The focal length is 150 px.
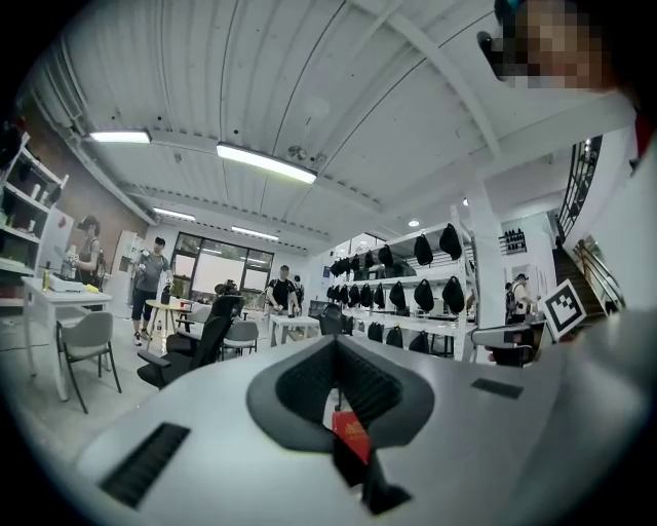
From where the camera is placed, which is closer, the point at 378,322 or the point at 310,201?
the point at 378,322

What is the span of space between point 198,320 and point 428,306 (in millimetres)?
2962

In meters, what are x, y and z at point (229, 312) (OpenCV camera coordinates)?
(-0.711, 0.363, 0.927)

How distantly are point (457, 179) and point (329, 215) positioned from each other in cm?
241.6

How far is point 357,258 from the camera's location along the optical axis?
2121 mm

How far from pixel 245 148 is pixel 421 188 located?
2292mm

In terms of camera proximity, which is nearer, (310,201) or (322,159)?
(322,159)

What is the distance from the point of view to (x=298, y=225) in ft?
12.866

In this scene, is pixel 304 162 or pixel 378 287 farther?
pixel 304 162

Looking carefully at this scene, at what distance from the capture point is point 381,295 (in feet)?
5.101

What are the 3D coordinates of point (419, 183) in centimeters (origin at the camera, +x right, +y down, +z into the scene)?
(128.2, -113.6, 196.0)

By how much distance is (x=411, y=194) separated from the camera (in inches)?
81.77

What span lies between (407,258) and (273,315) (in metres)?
2.419

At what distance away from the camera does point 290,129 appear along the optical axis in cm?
141.5

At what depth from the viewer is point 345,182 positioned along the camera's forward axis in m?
2.231

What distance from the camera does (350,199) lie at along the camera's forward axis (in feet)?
7.615

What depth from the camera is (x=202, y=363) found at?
730 millimetres

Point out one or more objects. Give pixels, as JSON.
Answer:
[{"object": "red book", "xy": [352, 437]}]
